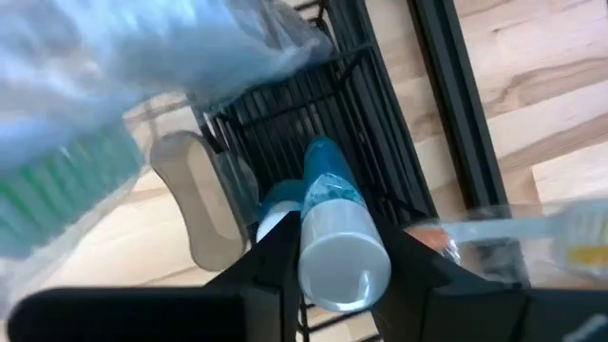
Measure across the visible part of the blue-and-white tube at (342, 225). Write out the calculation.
Physical size ≈ 2.1 cm
Edge pixels: (301, 223), (375, 227)
Apparent size = sqrt((375 - 301)^2 + (227 - 223)^2) = 74 px
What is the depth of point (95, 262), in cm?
21.7
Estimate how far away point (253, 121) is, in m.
0.212
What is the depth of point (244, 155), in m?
0.214
